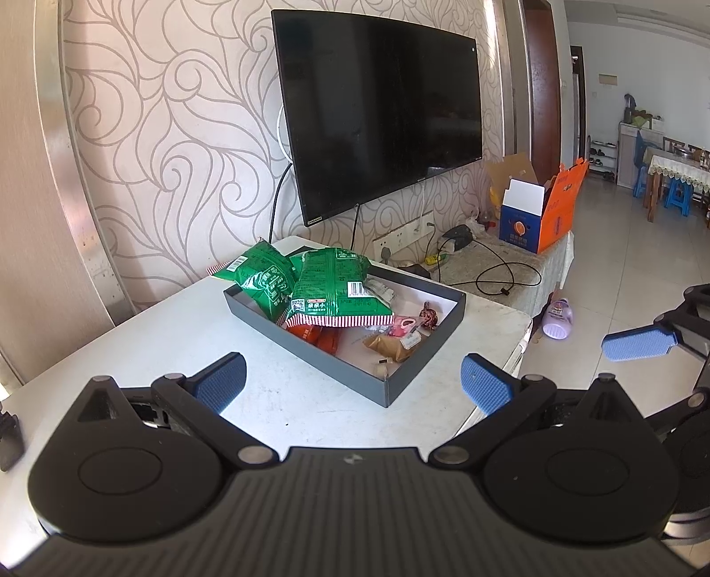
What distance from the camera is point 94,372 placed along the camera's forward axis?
0.389 meters

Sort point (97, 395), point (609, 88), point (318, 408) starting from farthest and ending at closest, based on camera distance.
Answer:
point (609, 88)
point (318, 408)
point (97, 395)

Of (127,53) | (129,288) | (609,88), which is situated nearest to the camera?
(127,53)

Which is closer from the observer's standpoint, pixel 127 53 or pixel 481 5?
pixel 127 53

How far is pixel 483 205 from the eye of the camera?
5.306 ft

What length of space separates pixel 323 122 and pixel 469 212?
3.395ft

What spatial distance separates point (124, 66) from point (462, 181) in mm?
1359

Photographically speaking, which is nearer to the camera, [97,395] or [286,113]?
[97,395]

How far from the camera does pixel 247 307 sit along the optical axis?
0.427m

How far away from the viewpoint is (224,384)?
0.112 metres

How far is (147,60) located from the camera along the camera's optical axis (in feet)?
1.480

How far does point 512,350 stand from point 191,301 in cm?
51.5

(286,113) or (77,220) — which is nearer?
(77,220)

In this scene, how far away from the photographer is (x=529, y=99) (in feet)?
5.283

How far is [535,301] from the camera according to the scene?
1285 millimetres

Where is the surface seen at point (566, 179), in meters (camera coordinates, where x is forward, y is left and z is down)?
(1.119, -0.882, -0.447)

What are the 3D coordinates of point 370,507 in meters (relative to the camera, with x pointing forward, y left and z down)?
(0.045, -0.003, 0.036)

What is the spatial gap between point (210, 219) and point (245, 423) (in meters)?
0.530

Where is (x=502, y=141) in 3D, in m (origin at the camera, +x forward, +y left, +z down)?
(1.606, -0.838, -0.825)

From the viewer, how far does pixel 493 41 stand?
1256mm

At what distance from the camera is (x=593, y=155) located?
4127 millimetres

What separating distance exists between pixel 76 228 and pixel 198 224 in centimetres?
29.1

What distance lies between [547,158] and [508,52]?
1.558m
